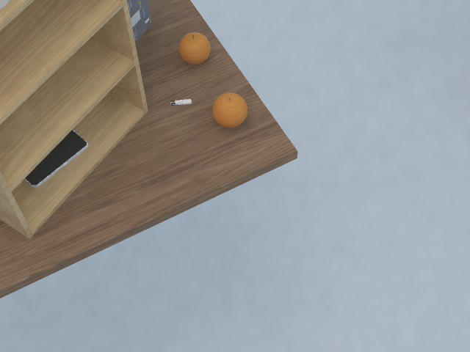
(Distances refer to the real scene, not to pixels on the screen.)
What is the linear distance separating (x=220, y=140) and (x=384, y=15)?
5.444 ft

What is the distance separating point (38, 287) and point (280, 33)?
133.5cm

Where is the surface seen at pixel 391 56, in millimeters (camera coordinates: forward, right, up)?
(2915, 594, 454)

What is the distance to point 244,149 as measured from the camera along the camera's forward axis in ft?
5.19

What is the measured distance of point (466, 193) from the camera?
2.59m

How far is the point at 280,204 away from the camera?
101.49 inches

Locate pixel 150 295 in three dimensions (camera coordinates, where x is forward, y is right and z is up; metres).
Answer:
(2.413, -0.265, -0.376)

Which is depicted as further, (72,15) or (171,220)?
(171,220)

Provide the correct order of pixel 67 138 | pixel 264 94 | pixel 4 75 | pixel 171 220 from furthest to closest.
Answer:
pixel 264 94 > pixel 171 220 > pixel 67 138 > pixel 4 75

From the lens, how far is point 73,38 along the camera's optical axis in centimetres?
131.0

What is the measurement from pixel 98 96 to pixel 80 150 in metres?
0.17

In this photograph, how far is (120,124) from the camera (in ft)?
5.28

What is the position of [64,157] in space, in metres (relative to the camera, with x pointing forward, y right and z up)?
(1.557, -0.346, 0.038)

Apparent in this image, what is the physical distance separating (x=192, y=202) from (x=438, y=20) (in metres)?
1.85

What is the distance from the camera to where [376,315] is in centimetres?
236.1

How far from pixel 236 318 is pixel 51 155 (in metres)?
1.01

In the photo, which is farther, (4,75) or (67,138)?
(67,138)

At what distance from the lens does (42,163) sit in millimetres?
1550

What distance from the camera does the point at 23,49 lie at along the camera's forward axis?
4.261ft

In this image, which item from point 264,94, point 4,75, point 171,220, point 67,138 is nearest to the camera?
point 4,75

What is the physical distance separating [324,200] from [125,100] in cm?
111.4

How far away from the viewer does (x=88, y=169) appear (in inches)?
61.00

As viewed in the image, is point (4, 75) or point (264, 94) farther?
point (264, 94)
